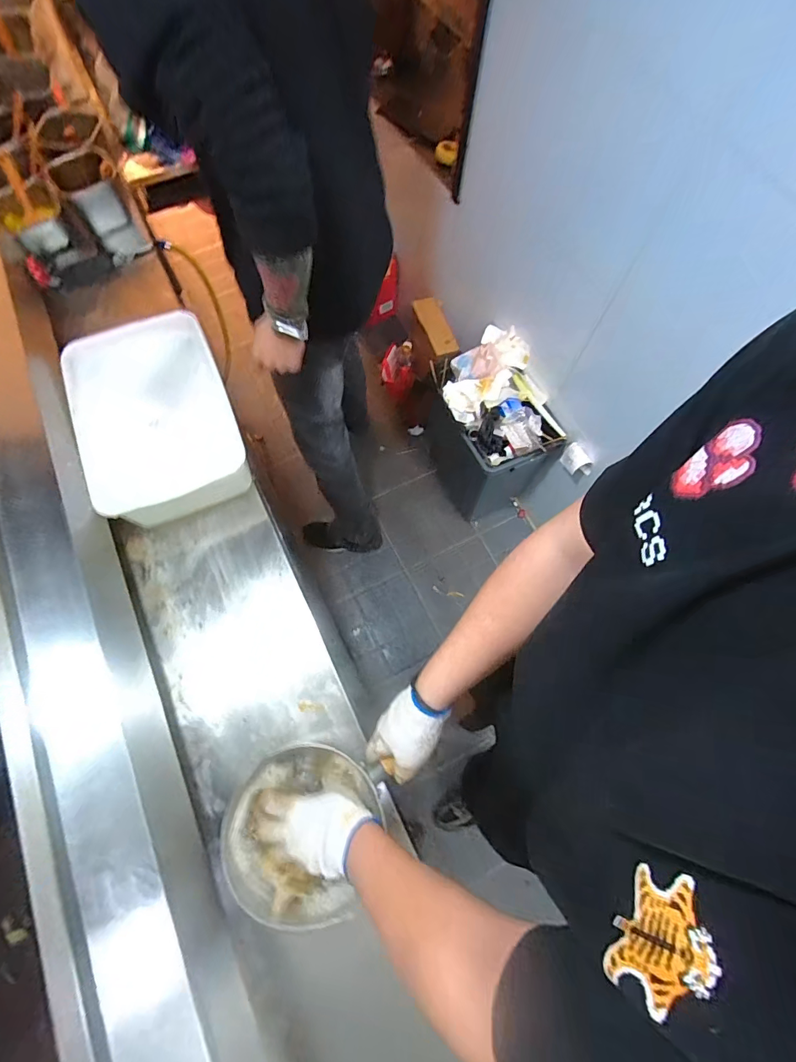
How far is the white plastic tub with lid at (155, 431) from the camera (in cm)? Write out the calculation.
Opposite edges: (124, 324), (183, 517)
Physical size ≈ 35.1 cm
Apparent size = √((183 - 124)² + (517 - 324)²) = 202 px
Focal length ≈ 440 px
Depth = focal length × physical size / apparent size = 440 × 35.1 / 202 = 76.5 cm
